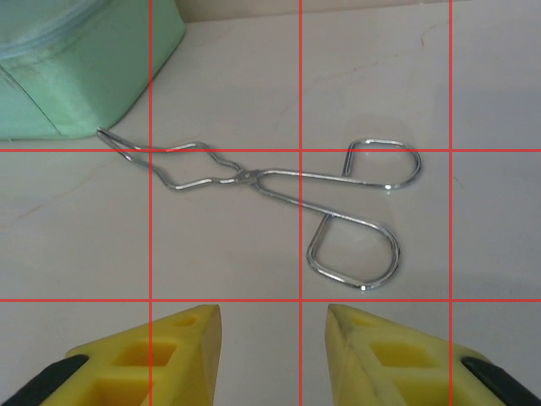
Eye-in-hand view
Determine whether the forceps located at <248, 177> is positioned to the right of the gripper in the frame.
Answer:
No.
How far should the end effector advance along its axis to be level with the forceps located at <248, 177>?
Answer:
About 14.0 centimeters.
